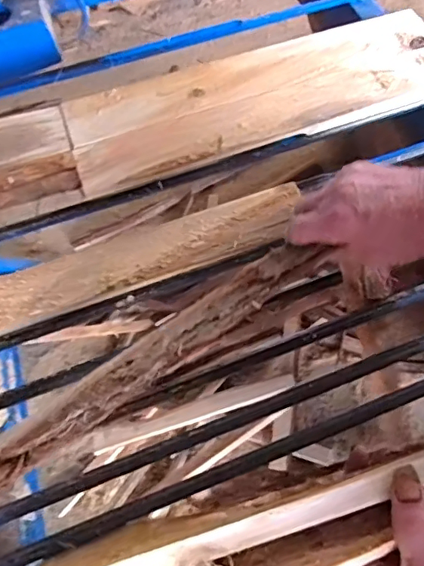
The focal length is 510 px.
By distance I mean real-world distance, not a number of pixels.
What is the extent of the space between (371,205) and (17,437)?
12.16 inches

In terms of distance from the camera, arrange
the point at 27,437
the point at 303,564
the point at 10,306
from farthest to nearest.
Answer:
the point at 10,306, the point at 27,437, the point at 303,564

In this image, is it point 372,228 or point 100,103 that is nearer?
point 372,228

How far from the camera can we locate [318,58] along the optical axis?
0.594m

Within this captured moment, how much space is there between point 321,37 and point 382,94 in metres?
0.118

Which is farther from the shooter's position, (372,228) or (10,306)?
(10,306)

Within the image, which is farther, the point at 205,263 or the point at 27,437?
the point at 205,263

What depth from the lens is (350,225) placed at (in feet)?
1.183

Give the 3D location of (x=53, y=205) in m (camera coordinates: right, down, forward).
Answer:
(-0.168, -0.086, 0.563)

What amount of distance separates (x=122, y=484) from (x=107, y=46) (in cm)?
146.6

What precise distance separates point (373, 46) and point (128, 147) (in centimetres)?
32.9

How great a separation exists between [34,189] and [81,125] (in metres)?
0.092

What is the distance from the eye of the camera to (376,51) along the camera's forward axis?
593 mm

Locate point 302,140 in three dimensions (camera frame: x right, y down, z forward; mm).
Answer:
(106, -168, 578)

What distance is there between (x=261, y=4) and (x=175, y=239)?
171.3 centimetres

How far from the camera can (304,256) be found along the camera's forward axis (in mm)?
397

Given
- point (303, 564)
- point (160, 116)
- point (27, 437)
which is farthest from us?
point (160, 116)

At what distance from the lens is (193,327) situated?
40.3 centimetres

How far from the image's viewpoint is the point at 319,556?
1.138ft

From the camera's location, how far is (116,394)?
0.396 meters

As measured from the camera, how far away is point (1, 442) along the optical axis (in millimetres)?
420

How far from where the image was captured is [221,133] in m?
0.565

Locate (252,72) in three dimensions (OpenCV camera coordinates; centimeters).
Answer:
(5.0, -25.8, 59.8)
